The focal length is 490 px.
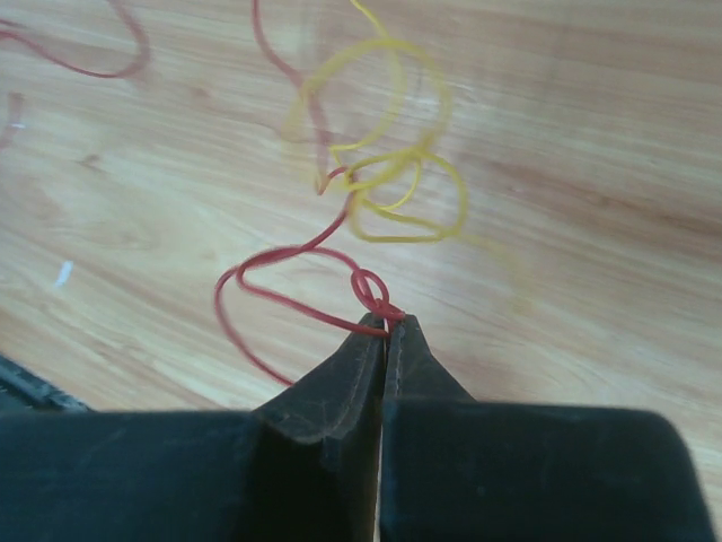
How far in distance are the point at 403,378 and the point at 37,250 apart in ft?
1.266

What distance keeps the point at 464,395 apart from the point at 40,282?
40.9 cm

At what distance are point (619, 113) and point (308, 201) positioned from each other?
5.73 inches

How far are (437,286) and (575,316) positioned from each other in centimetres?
6.2

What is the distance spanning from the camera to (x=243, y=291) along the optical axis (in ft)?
0.941

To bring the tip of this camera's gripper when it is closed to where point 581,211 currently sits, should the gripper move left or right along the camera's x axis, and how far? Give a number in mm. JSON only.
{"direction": "right", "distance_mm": 79}

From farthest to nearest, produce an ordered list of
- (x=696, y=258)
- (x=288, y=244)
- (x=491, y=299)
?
(x=288, y=244), (x=491, y=299), (x=696, y=258)

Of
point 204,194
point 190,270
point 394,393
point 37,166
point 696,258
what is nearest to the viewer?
point 394,393

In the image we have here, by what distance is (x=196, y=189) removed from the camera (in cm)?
28.4

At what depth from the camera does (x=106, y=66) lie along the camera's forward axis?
294 millimetres

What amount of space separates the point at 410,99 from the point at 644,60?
0.091 metres

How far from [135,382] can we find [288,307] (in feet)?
0.546

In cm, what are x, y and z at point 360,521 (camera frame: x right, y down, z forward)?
(0.0, 4.0, 7.8)

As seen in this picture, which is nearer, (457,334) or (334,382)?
(334,382)

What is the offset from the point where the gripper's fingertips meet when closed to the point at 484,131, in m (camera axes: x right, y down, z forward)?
(0.043, -0.074, 0.044)

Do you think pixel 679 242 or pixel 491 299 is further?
pixel 491 299

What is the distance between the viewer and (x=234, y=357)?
12.04 inches

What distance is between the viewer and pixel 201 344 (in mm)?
318

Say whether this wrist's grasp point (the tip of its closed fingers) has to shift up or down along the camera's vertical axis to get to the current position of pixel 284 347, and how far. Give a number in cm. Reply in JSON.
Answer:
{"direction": "down", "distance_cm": 2.6}

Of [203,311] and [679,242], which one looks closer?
[679,242]

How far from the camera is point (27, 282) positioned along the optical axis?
0.404 meters

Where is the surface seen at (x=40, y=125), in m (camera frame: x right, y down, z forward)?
(-0.215, -0.097, 0.341)

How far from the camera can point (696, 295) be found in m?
0.169

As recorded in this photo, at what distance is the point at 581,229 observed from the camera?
7.25 inches

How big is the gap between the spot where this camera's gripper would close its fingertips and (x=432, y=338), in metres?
0.088

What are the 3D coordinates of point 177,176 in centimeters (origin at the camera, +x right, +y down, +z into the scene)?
(-10.5, -5.5, 28.9)

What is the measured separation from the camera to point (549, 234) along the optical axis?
0.627 ft
